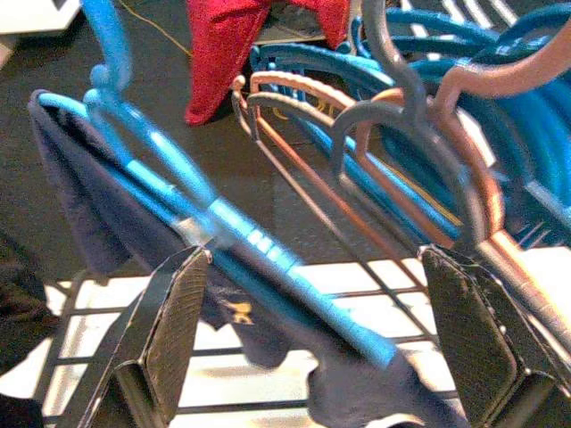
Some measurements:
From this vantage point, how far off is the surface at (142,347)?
The depth is 2.8 inches.
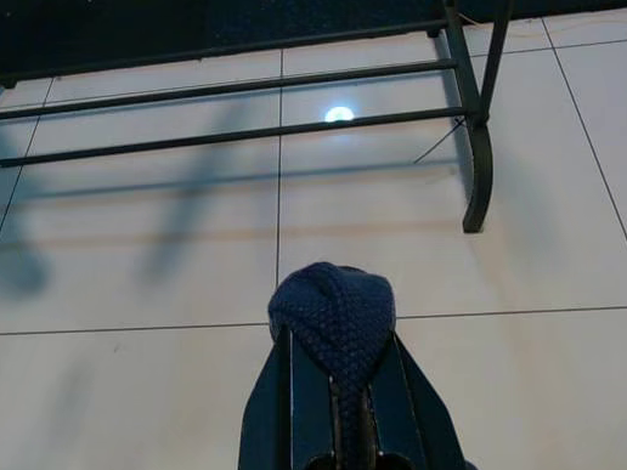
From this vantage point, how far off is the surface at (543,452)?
The depth is 26.3 inches.
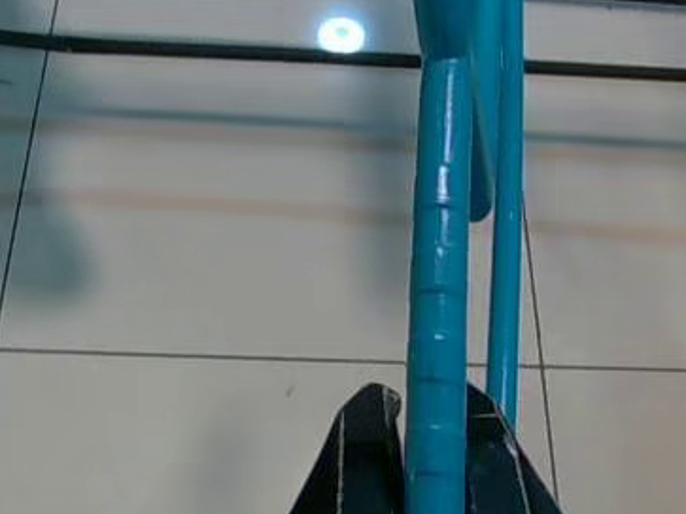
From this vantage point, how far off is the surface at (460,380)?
The depth is 2.9 inches.
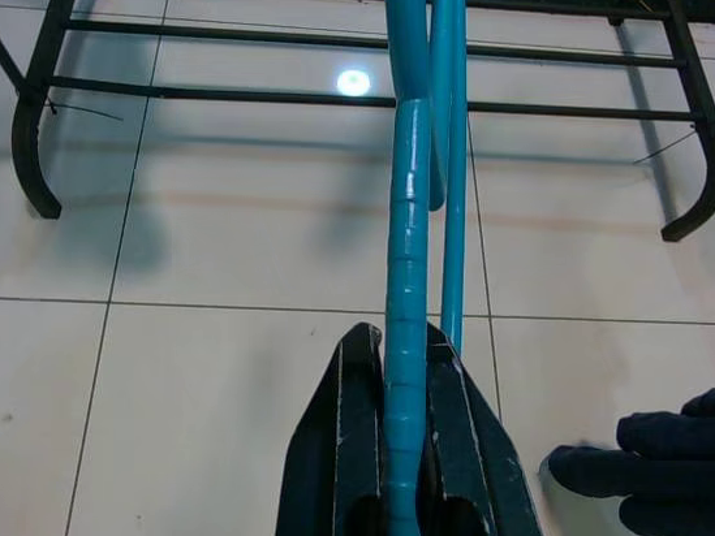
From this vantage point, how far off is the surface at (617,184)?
The depth is 36.7 inches.
